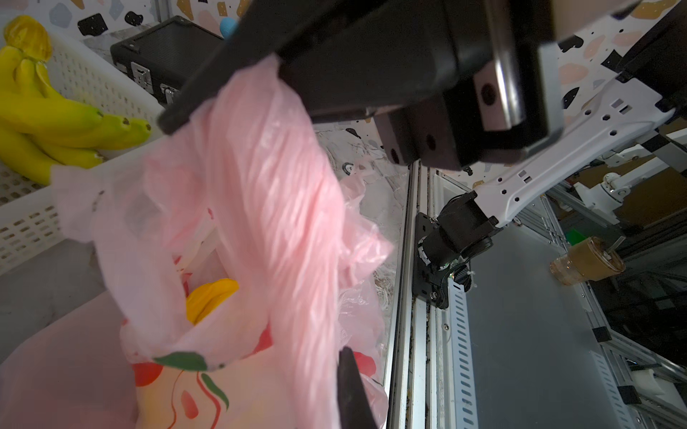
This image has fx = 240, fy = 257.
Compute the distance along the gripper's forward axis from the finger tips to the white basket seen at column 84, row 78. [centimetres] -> The approach depth from the fingertips to the white basket seen at column 84, row 78 is about 28.6 centimetres.
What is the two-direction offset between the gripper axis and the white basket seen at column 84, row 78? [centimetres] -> To line the gripper up with the white basket seen at column 84, row 78 in its own frame, it should move 32.0 centimetres to the left and 10.5 centimetres up.
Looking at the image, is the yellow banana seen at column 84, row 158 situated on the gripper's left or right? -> In the photo, the yellow banana seen at column 84, row 158 is found to the left of the gripper.
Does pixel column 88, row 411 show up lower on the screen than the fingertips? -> Yes.
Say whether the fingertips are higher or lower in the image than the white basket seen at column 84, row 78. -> In the image, the fingertips appear lower than the white basket seen at column 84, row 78.
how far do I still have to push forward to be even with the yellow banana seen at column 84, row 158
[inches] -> The forward offset of the yellow banana seen at column 84, row 158 from the gripper's fingertips along the gripper's axis is 8.6 inches.
